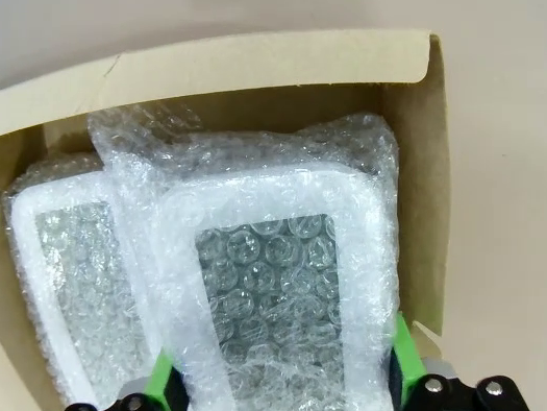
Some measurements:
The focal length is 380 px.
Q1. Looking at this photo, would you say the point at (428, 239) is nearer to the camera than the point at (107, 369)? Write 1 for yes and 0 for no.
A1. 1

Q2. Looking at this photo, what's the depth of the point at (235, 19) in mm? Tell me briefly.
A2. 167 millimeters from the camera.

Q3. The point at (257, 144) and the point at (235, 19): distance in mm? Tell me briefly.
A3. Somewhere around 92 millimeters.

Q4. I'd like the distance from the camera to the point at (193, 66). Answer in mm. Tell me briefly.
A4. 90 millimeters from the camera.

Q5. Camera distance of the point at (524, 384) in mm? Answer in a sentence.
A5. It's roughly 250 millimeters from the lens.

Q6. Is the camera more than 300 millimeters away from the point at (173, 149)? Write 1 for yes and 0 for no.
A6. 0

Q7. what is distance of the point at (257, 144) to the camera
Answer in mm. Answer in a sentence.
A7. That's 111 millimeters.

